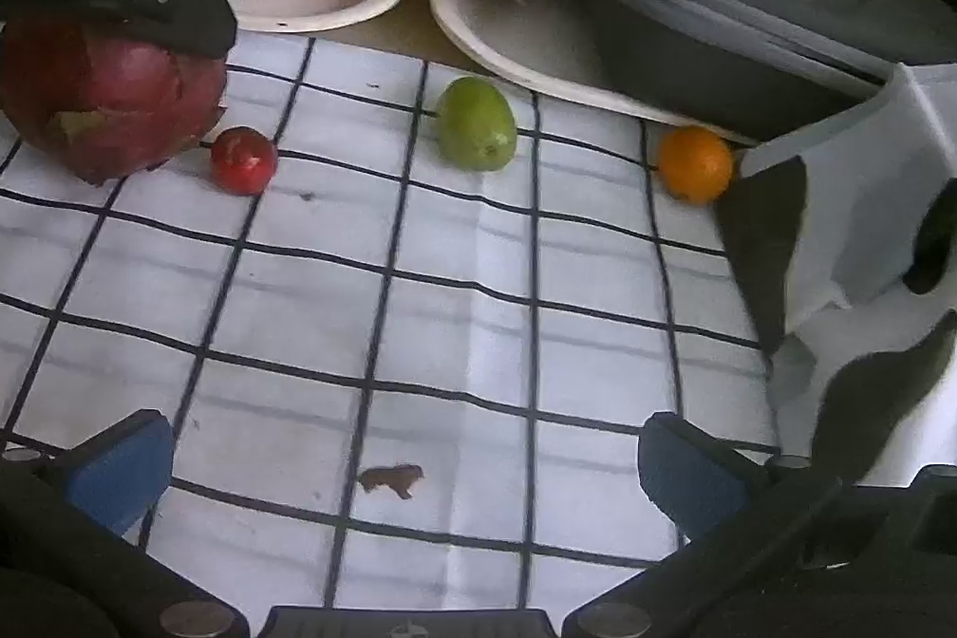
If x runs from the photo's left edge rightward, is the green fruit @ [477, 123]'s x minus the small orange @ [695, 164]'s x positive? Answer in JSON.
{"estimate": "no"}
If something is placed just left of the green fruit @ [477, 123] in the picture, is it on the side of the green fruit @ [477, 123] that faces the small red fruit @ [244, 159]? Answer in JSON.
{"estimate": "yes"}
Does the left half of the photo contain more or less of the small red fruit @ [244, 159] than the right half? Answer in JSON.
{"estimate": "more"}
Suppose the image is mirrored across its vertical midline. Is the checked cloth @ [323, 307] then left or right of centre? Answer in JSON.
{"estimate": "right"}
